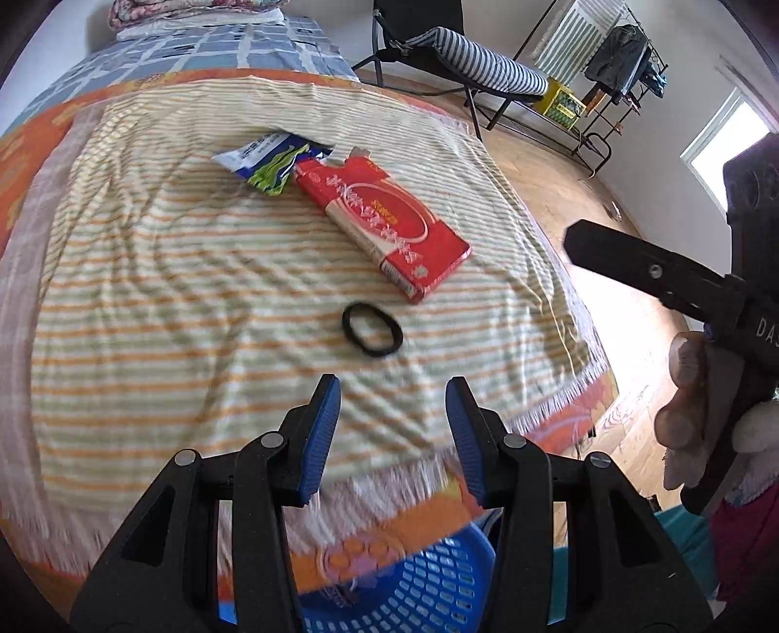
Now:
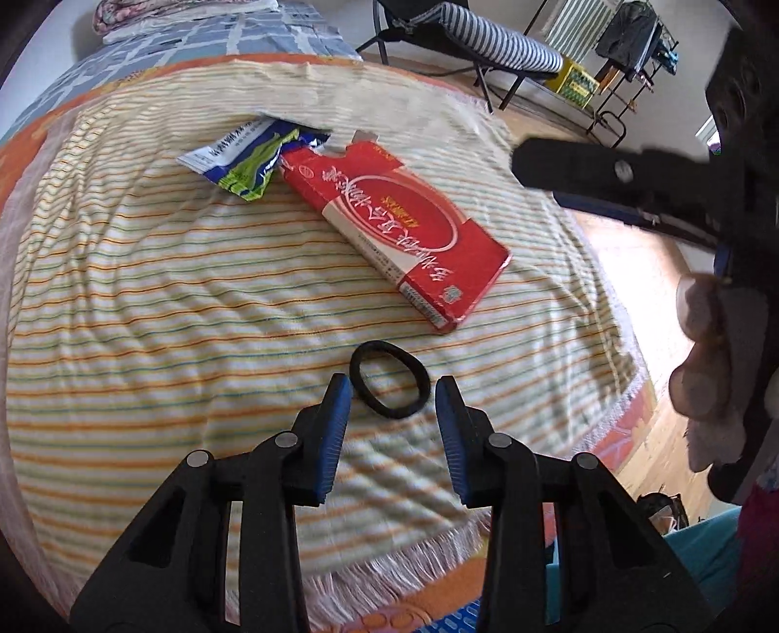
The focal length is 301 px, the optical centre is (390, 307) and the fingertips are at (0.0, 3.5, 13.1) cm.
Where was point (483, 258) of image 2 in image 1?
[447, 249]
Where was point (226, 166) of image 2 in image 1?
[251, 167]
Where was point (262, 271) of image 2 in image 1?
[278, 248]
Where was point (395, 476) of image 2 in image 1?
[374, 405]
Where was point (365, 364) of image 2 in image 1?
[353, 318]
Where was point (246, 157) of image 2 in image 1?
[267, 162]
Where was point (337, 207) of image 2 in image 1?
[337, 205]
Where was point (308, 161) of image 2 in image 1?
[316, 170]
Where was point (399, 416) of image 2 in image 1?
[377, 355]
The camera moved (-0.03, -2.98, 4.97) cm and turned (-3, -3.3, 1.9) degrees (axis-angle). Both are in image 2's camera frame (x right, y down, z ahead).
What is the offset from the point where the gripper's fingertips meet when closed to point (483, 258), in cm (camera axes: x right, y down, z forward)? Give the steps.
In image 1: (447, 249)
Lens distortion: small
Without the rotation = (447, 249) rotated by (3, 3.3, -1.9) degrees = (464, 229)
Shift in y = 229 - 258 = -29 px
Pixels from centre = 229 - 307 = -78 px
Depth = (focal length * move down - pixels from centre * move ahead) / shift = (301 * (-2.98) - (-78) * 4.97) / (-29) = (-896.98 - (-387.66)) / (-29) = -509.32 / (-29) = 17.6 cm
Right of the camera ≈ 5.6 cm
Down from the camera ≈ -3.0 cm
Offset = (right, down, depth) - fingertips = (5.6, -3.0, 17.6) - (0.0, 3.5, 13.1) = (5.6, -6.5, 4.5) cm
Between the fingers? no
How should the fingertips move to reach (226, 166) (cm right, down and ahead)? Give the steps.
In image 1: (251, 167)
Lens distortion: too large to triangulate
Depth by eye ≈ 14.9 cm
Right of the camera ≈ -10.1 cm
Down from the camera ≈ -8.6 cm
Offset = (right, down, depth) - fingertips = (-10.1, -8.6, 14.9) - (0.0, 3.5, 13.1) = (-10.1, -12.1, 1.8) cm
Between the fingers? no
